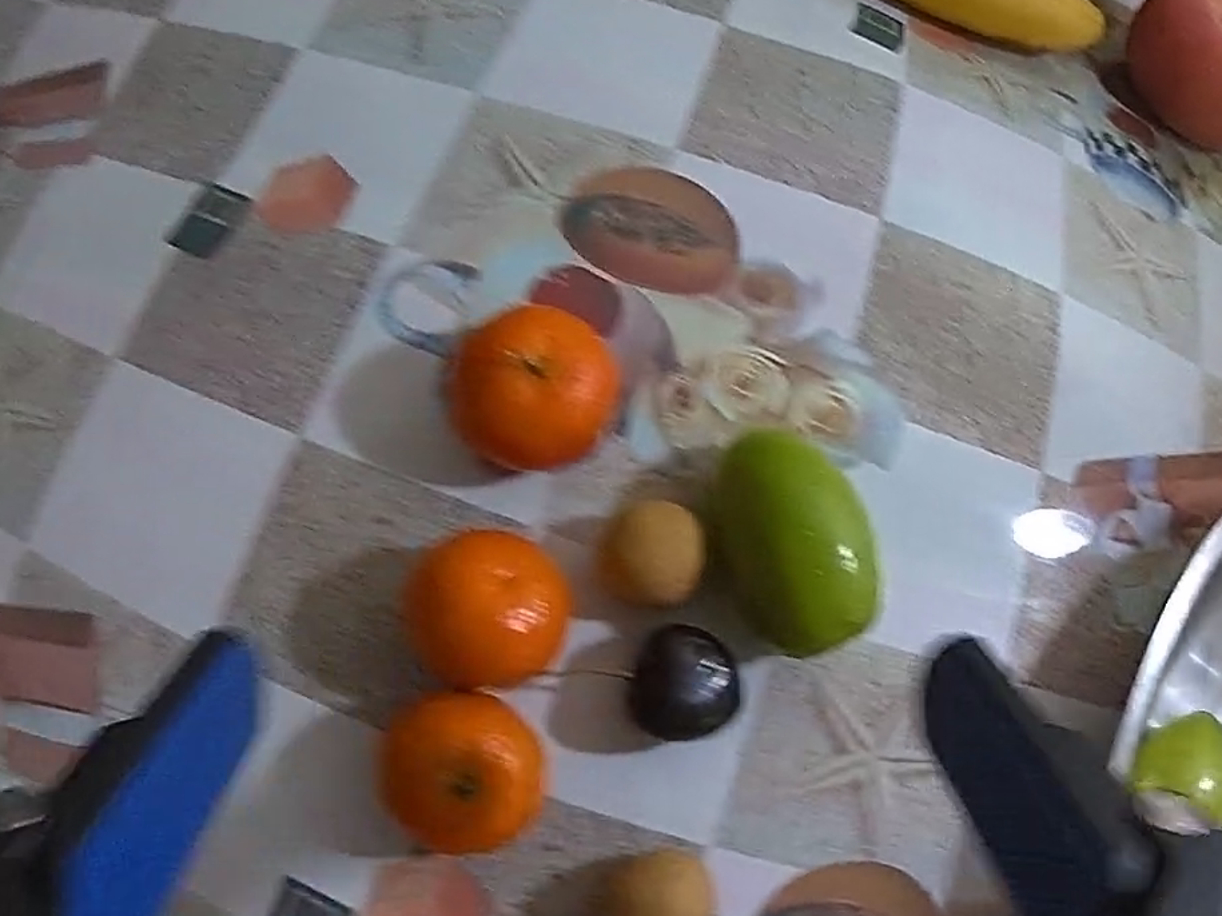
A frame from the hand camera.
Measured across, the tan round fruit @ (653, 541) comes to 0.9 in.
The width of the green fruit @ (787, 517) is 1.3 in.
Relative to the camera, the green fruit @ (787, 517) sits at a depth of 6.8 in.
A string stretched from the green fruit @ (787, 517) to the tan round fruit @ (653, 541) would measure 1.2 in.
